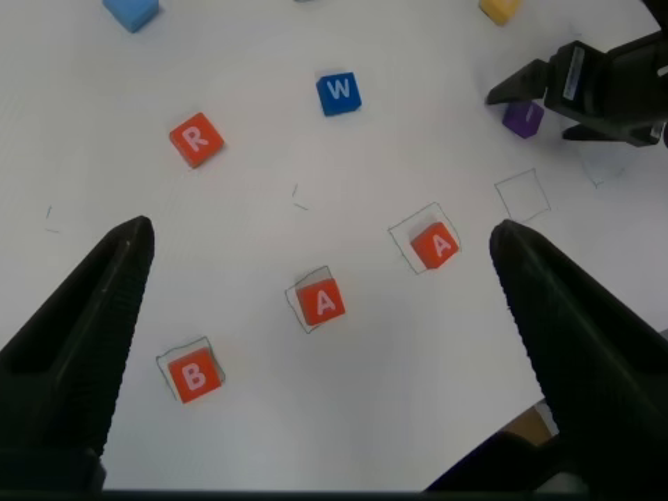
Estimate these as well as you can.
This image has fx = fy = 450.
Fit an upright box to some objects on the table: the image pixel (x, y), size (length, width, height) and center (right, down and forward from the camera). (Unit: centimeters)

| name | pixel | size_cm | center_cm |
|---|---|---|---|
| blue letter block | [338, 93] | [3.4, 3.1, 1.7] | [0.2, -13.0, 38.1] |
| red letter block | [434, 245] | [3.2, 3.1, 1.5] | [8.5, -0.4, 40.3] |

